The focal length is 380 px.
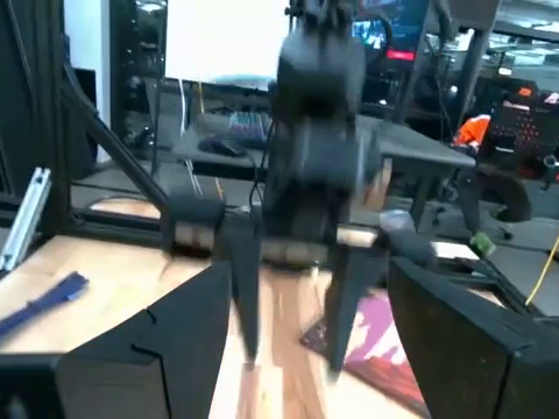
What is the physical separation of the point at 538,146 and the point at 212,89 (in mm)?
2180

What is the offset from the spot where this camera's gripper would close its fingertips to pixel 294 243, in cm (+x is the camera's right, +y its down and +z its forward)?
(-0.1, 0.3, 13.3)

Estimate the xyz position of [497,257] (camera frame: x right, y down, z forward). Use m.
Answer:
(1.654, 0.366, 2.853)

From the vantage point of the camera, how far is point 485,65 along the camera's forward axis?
11.131ft

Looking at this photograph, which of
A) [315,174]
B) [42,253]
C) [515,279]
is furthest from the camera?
[515,279]

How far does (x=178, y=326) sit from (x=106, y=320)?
0.423 metres

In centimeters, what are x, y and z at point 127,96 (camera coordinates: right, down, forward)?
(-139.3, -104.0, 344.4)

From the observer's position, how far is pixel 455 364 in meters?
0.073

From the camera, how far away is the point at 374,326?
1.606ft

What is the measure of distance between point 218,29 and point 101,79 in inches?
43.93

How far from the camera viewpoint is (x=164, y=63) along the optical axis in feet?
9.071

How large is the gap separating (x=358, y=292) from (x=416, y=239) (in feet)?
0.204

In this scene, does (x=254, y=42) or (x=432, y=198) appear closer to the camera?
(x=254, y=42)

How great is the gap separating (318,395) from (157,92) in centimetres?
322.3

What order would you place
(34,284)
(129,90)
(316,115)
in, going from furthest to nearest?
(129,90), (34,284), (316,115)

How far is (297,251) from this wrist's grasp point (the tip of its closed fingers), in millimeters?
135

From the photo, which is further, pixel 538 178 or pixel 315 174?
pixel 538 178

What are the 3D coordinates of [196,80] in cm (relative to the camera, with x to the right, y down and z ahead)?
(-62.7, -96.8, 283.5)

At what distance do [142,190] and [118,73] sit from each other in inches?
127.00

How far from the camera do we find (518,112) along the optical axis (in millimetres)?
1948

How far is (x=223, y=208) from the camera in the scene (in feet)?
0.800

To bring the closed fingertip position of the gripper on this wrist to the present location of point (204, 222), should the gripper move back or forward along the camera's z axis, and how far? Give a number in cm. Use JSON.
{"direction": "forward", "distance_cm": 13.5}

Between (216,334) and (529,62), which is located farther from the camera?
(529,62)

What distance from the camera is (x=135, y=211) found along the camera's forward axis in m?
0.687

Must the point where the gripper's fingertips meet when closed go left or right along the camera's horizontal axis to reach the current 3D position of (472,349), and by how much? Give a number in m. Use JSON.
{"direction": "right", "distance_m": 0.025}

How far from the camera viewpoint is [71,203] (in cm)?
59.4

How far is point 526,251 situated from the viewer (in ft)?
10.046
